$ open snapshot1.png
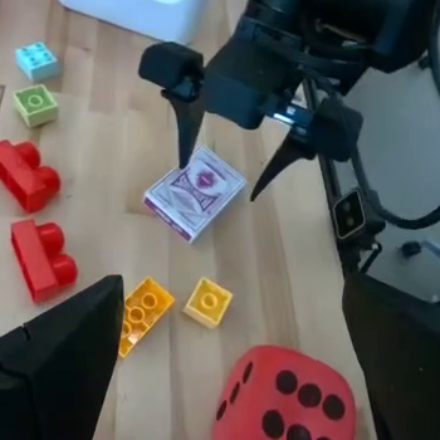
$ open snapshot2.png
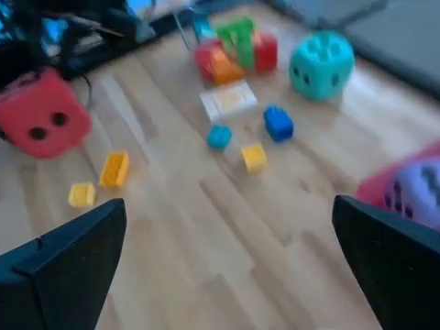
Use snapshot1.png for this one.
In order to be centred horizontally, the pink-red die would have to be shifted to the left.
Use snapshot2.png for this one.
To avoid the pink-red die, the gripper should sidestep right.
